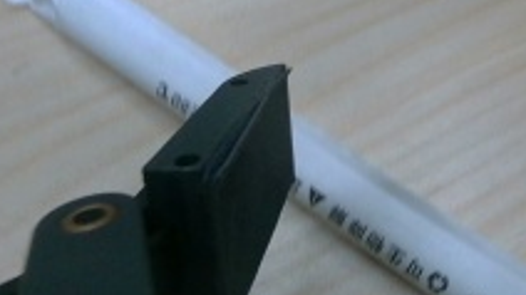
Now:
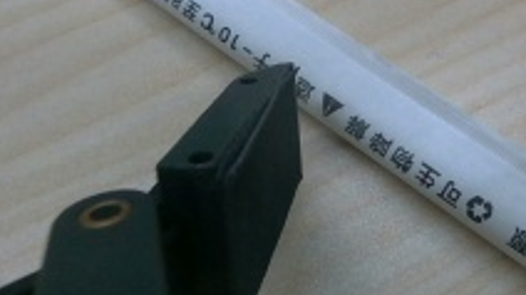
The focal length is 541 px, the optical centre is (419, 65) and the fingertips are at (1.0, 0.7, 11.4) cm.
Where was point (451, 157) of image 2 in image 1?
[414, 237]
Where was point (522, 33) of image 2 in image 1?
[475, 121]
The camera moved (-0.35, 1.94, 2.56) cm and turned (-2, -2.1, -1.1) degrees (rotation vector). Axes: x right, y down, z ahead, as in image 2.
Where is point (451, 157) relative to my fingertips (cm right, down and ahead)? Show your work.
In image 1: (414, 237)
Lens distortion: small
Corrected for the turn = (414, 237) rotated by (2, 2.1, 1.1) degrees = (431, 217)
Parallax in y = 217 − 157 = 60 px
Pixels from centre = 217 − 65 = 152 px
Depth = (focal length × move down − pixels from centre × move ahead) / parallax = (541 × 1.94 − 152 × 2.56) / 60 = (1049.54 − 389.12) / 60 = 660.42 / 60 = 11.0 cm
Right of the camera = (x − centre x) × depth / focal length = (451 − 419) × 11.0 / 541 = 0.7 cm
Down from the camera = (y − centre y) × depth / focal length = (157 − 65) × 11.0 / 541 = 1.9 cm
Offset = (right, down, depth) − fingertips = (0.7, 1.9, 11.0) − (1.0, 0.7, 11.4) = (-0.3, 1.2, -0.4) cm
Would closing now pinch that exact spot? yes
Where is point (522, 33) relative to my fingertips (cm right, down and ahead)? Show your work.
In image 1: (475, 121)
Lens distortion: small
Corrected for the turn = (475, 121) rotated by (2, 2.1, 1.1) degrees = (494, 103)
Parallax in y = 103 − 33 = 70 px
Pixels from centre = 103 − 65 = 38 px
Depth = (focal length × move down − pixels from centre × move ahead) / parallax = (541 × 1.94 − 38 × 2.56) / 70 = (1049.54 − 97.28) / 70 = 952.26 / 70 = 13.6 cm
Right of the camera = (x − centre x) × depth / focal length = (522 − 419) × 13.6 / 541 = 2.6 cm
Down from the camera = (y − centre y) × depth / focal length = (33 − 65) × 13.6 / 541 = -0.8 cm
Offset = (right, down, depth) − fingertips = (2.6, -0.8, 13.6) − (1.0, 0.7, 11.4) = (1.6, -1.5, 2.2) cm
Would closing now pinch that exact spot? no
